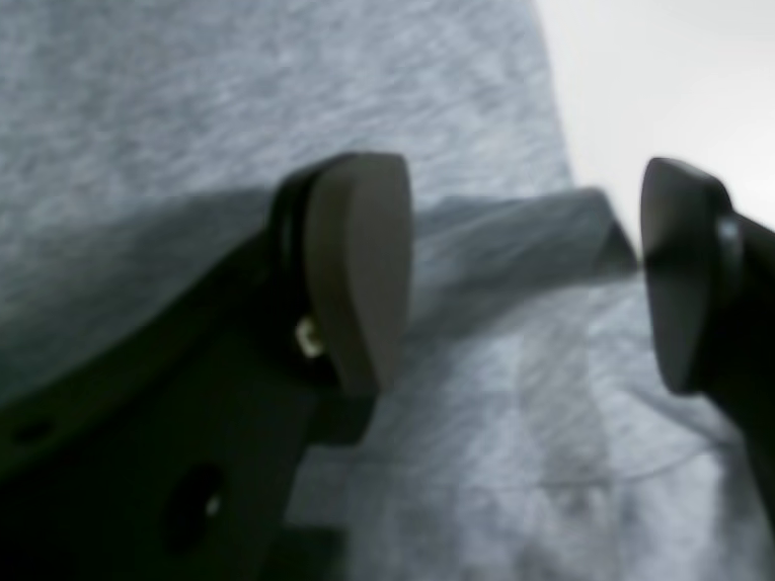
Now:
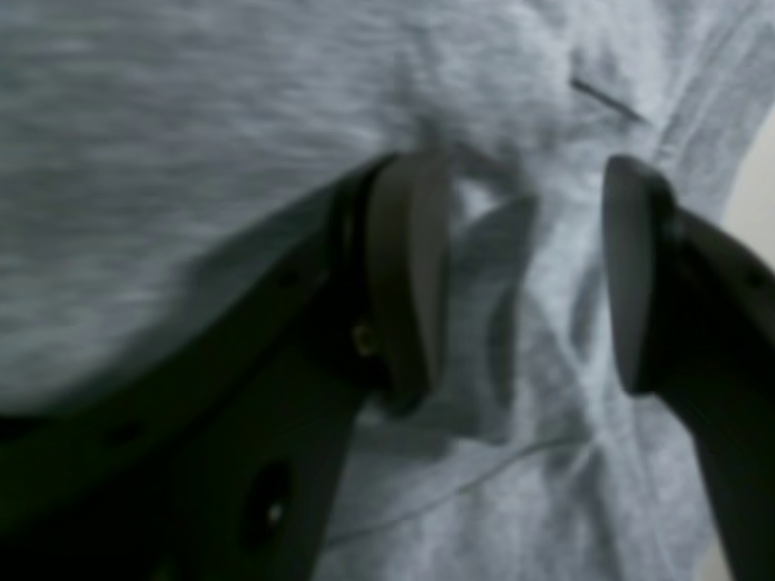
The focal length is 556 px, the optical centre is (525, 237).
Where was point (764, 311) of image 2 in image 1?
on the gripper
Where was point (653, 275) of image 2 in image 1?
on the gripper
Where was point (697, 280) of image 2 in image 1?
on the gripper
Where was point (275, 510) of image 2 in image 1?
on the gripper
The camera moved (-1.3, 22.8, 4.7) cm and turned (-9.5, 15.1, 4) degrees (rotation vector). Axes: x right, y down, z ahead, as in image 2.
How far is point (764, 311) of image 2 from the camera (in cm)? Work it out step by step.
Same point in image 1: it moves with the camera, so can't triangulate
Depth: about 6.9 cm
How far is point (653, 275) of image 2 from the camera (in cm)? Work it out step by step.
Same point in image 1: it moves with the camera, so can't triangulate
Depth: about 8.7 cm
